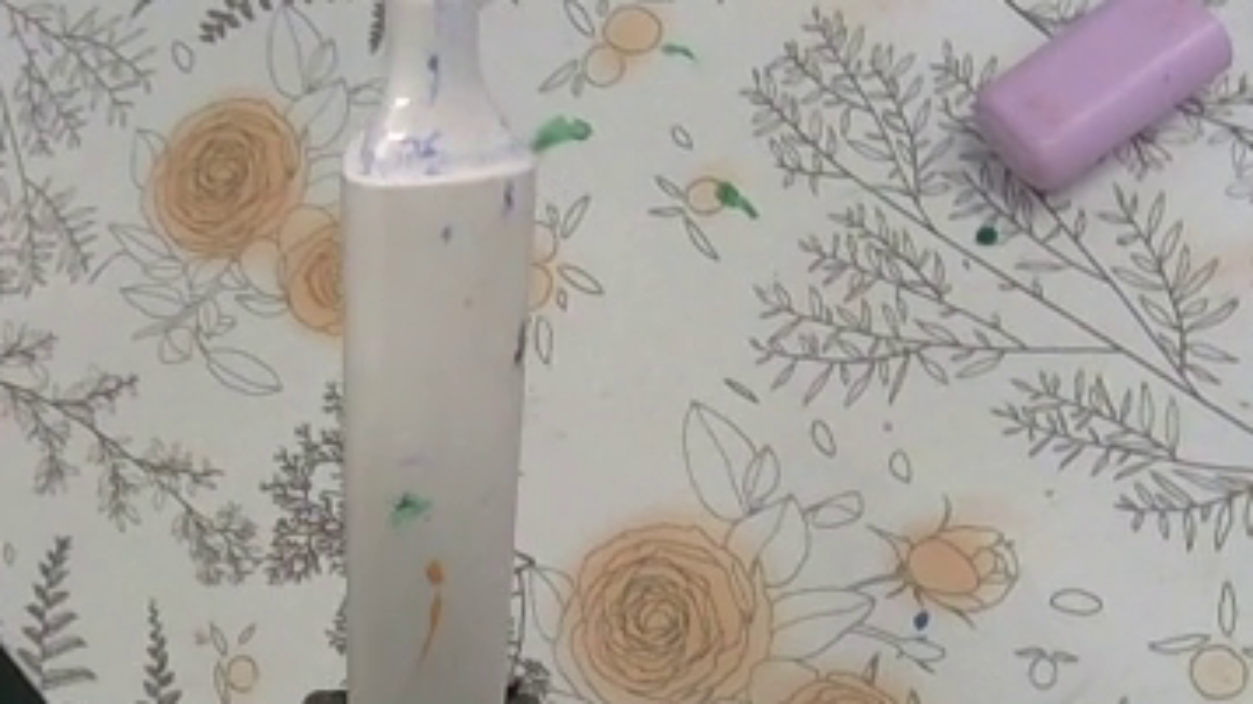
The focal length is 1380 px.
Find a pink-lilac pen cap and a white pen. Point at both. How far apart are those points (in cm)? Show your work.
Pink-lilac pen cap: at (1104, 78), depth ≈ 24.3 cm
White pen: at (439, 394), depth ≈ 9.7 cm
Offset across the image ≈ 13.9 cm
Depth offset = 24.3 - 9.7 = 14.6 cm
Distance = sqrt(offset across the image^2 + depth offset^2) = sqrt(13.9^2 + 14.6^2) = 20.2 cm
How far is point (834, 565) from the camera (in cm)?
26.0
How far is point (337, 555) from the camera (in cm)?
29.3
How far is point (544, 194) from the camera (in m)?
0.294
